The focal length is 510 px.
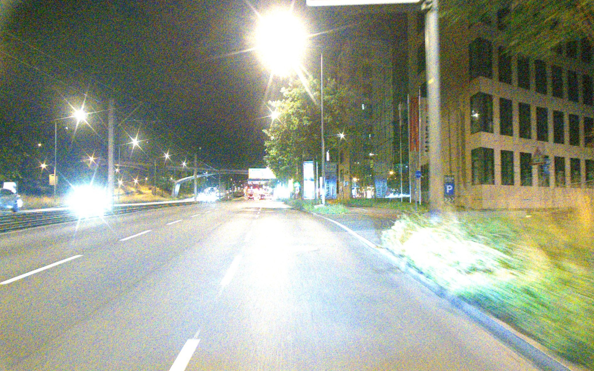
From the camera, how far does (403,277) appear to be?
8.55 metres

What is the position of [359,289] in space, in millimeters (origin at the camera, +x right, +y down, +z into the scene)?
(922, 1457, 7550)

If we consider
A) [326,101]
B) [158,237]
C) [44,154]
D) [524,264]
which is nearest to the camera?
[524,264]

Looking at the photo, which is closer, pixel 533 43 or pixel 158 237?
pixel 533 43

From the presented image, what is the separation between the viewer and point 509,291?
18.7ft

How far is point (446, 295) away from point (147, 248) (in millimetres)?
7264

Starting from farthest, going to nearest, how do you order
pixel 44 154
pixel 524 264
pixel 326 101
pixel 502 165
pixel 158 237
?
pixel 44 154, pixel 326 101, pixel 502 165, pixel 158 237, pixel 524 264

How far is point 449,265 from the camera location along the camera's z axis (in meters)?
7.37

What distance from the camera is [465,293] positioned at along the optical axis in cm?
657

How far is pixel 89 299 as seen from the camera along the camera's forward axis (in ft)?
22.1

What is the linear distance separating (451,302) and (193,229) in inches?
466

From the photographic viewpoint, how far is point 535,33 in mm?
6558

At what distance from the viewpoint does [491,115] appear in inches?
1348

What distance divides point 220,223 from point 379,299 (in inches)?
551

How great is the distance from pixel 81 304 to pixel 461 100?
1337 inches

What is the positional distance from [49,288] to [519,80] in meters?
36.6

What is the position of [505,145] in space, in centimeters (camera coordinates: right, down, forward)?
(1430, -258, 3502)

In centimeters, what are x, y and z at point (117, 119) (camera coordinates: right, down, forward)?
(-1249, -442, 3597)

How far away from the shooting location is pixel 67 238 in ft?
44.4

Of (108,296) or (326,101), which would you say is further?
(326,101)

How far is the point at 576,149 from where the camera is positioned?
41.7 m

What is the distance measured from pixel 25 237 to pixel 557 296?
12790 millimetres
